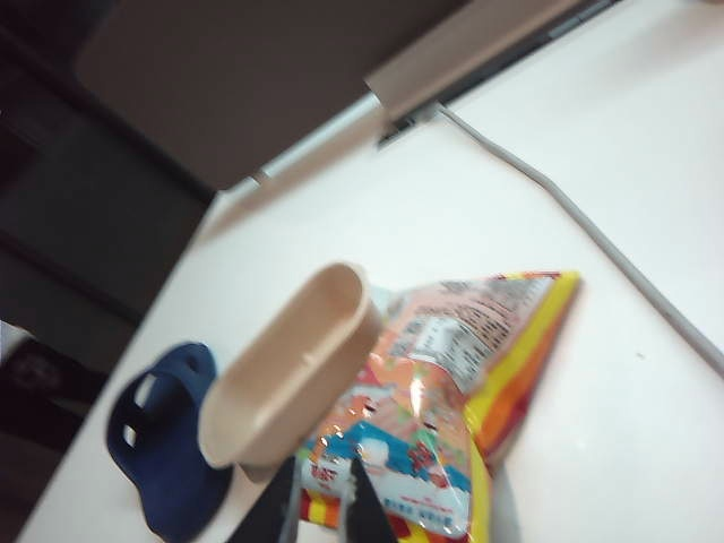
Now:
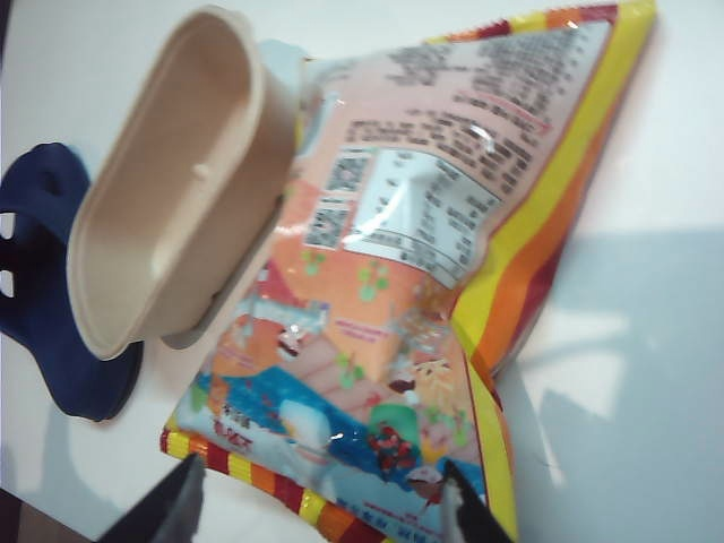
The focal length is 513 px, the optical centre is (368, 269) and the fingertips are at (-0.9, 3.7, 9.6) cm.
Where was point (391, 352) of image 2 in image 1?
[426, 405]
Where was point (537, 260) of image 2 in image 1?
[516, 394]
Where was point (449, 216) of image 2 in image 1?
[463, 353]
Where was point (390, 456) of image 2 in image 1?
[419, 460]
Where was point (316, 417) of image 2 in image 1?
[381, 444]
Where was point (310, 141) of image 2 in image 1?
[395, 315]
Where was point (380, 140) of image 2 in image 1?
[431, 313]
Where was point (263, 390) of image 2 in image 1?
[350, 437]
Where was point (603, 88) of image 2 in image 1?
[551, 308]
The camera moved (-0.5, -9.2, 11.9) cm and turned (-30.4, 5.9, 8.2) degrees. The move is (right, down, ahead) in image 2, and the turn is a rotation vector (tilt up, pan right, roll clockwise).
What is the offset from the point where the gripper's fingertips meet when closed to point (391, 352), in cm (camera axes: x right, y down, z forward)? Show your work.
Same point in image 1: (426, 405)
Lens distortion: small
Without the rotation = (426, 405) rotated by (30.4, -5.9, -8.2) degrees = (371, 121)
Disparity in y = 121 - 352 = -231 px
Pixels from centre = 121 - 269 = -148 px
Depth = (focal length × move down - pixels from centre × move ahead) / disparity = (513 × (-9.2) - (-148) × 11.9) / (-231) = (-4719.6 - (-1761.2)) / (-231) = -2958.4 / (-231) = 12.8 cm
Right of the camera = (x - centre x) × depth / focal length = (391 - 368) × 12.8 / 513 = 0.6 cm
Down from the camera = (y - centre y) × depth / focal length = (352 - 269) × 12.8 / 513 = 2.1 cm
Offset = (right, down, depth) - fingertips = (0.6, 2.1, 12.8) - (-0.9, 3.7, 9.6) = (1.5, -1.6, 3.2) cm
Would closing now pinch that exact spot? no
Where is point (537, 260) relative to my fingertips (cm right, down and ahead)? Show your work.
Same point in image 1: (516, 394)
Lens distortion: small
Without the rotation = (516, 394) rotated by (30.4, -5.9, -8.2) degrees = (458, 97)
Disparity in y = 97 - 260 = -163 px
Pixels from centre = 97 - 269 = -172 px
Depth = (focal length × move down - pixels from centre × move ahead) / disparity = (513 × (-9.2) - (-172) × 11.9) / (-163) = (-4719.6 - (-2046.8)) / (-163) = -2672.8 / (-163) = 16.4 cm
Right of the camera = (x - centre x) × depth / focal length = (537 - 368) × 16.4 / 513 = 5.4 cm
Down from the camera = (y - centre y) × depth / focal length = (260 - 269) × 16.4 / 513 = -0.3 cm
Offset = (right, down, depth) - fingertips = (5.4, -0.3, 16.4) - (-0.9, 3.7, 9.6) = (6.3, -4.0, 6.8) cm
Would closing now pinch that exact spot? no
